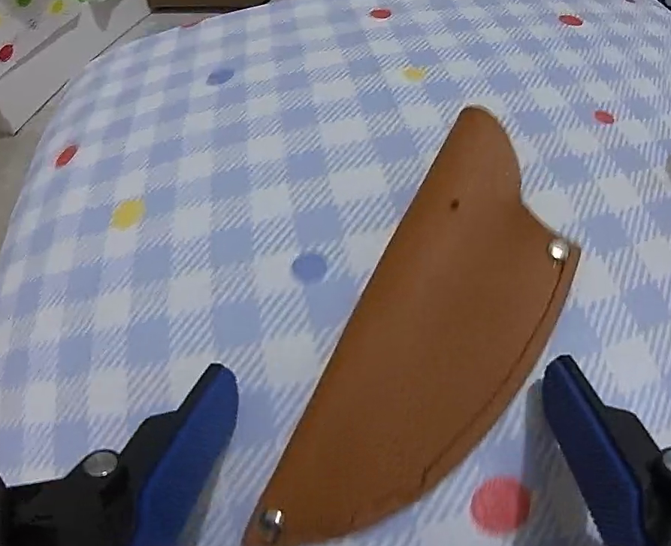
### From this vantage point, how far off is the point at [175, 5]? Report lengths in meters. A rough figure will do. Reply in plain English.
The point at [175, 5] appears at a camera distance of 1.22 m.

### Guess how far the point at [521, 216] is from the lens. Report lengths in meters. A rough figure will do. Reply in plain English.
The depth of the point at [521, 216] is 0.13 m.

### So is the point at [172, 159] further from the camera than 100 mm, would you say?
yes

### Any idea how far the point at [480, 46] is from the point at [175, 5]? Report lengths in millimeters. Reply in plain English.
The distance of the point at [480, 46] from the point at [175, 5] is about 1371 mm.

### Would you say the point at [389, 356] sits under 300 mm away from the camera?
yes

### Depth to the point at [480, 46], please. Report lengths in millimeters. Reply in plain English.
The point at [480, 46] appears at a camera distance of 206 mm.

